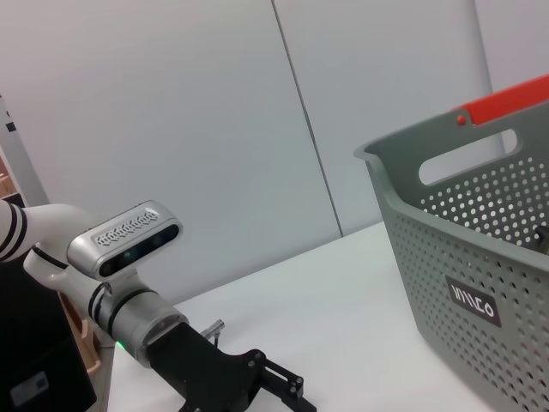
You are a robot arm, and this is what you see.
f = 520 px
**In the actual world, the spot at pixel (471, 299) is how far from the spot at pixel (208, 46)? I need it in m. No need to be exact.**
approx. 0.56 metres

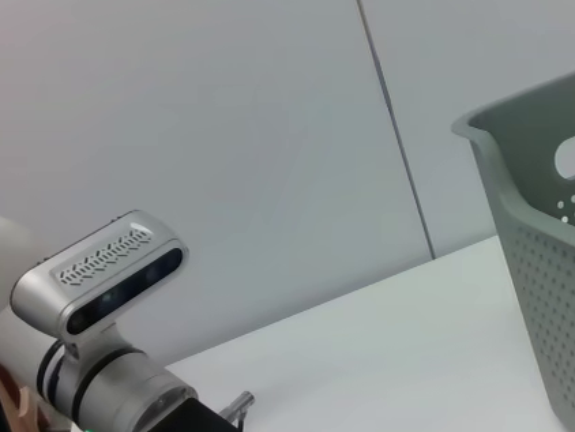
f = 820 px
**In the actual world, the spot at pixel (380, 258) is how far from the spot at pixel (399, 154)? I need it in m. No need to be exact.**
approx. 0.11 metres

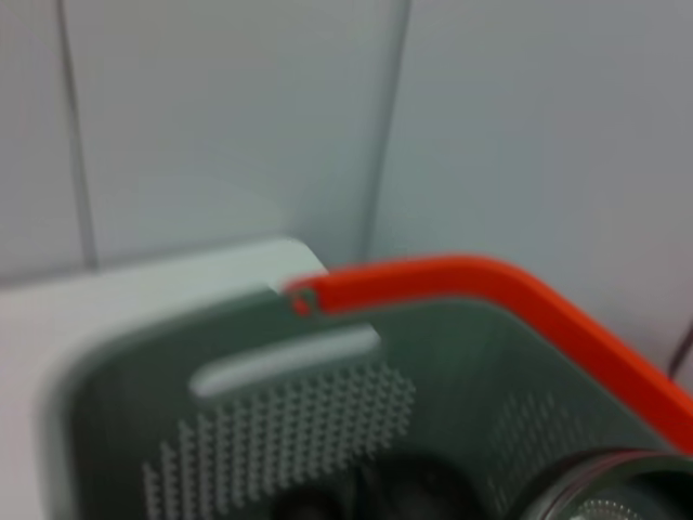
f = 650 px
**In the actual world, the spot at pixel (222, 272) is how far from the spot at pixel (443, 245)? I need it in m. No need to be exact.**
approx. 0.23 metres

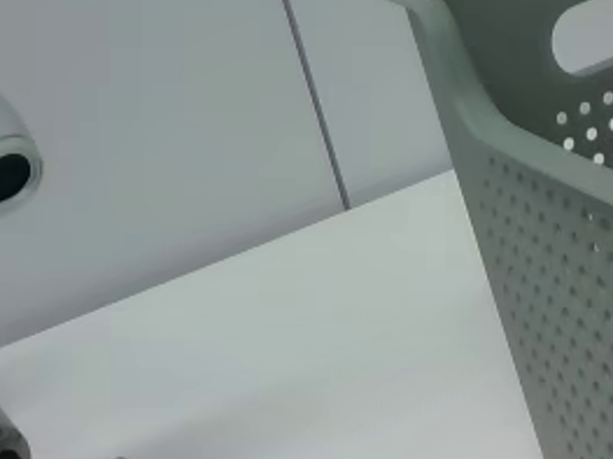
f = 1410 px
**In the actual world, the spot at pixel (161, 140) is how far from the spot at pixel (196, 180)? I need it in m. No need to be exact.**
approx. 0.03 metres

